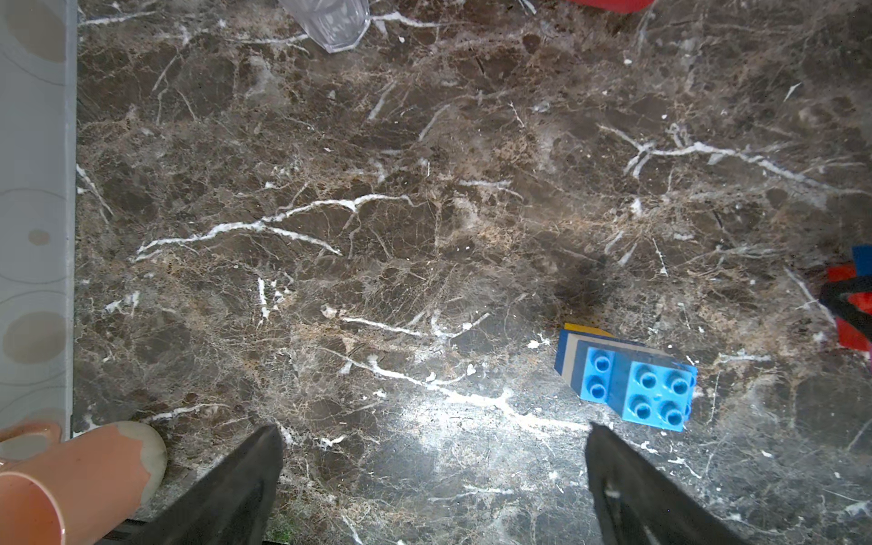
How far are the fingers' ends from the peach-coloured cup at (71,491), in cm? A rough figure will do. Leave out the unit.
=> 35
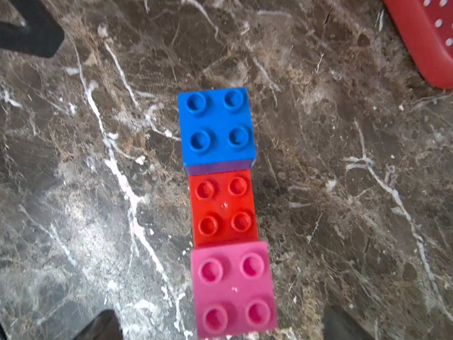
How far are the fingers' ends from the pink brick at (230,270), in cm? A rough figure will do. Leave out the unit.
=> 2
